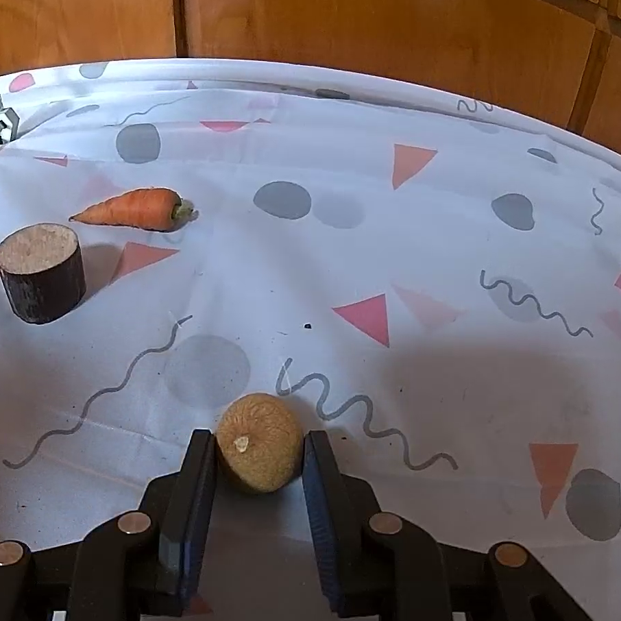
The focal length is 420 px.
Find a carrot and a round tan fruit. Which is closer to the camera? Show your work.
Carrot: at (147, 209), depth ≈ 18.9 cm
Round tan fruit: at (258, 434), depth ≈ 11.4 cm
Depths: 11.4 < 18.9
Closer to the camera: round tan fruit
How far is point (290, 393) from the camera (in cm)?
14.1
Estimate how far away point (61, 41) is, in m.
0.333
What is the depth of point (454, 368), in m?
0.150
